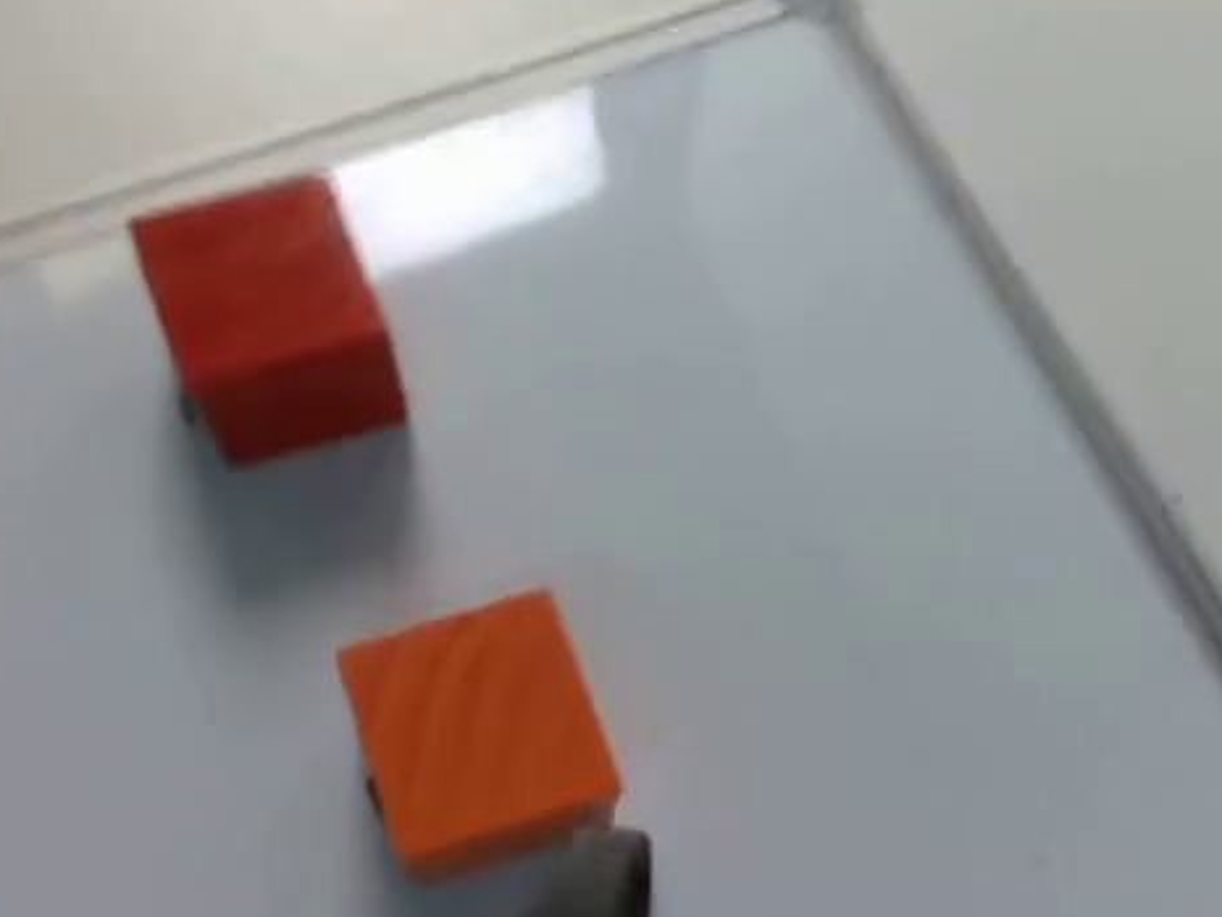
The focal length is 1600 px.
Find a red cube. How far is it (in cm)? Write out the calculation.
Pixel: (271, 316)
Opposite edges: (230, 196), (313, 446)
Span in pixels = √((313 − 230)² + (446 − 196)²) = 263 px
True span ≈ 6.5 cm
Depth = focal length × true span ÷ span in pixels = 1600 × 6.5 ÷ 263 = 39.5 cm
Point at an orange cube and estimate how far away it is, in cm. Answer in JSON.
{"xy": [479, 721], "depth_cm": 34.5}
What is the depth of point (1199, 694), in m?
0.429
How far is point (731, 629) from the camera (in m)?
0.417
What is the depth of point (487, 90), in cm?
47.6
